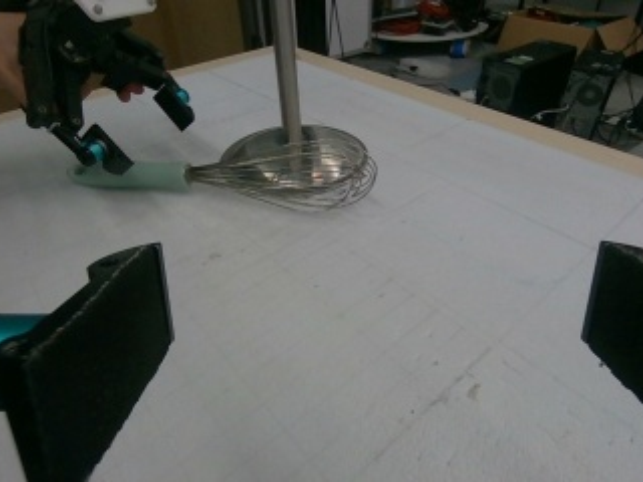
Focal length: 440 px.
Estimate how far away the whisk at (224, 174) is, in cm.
42.0
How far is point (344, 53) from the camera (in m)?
2.533
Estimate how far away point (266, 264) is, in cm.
31.5
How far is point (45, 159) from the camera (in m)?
0.458
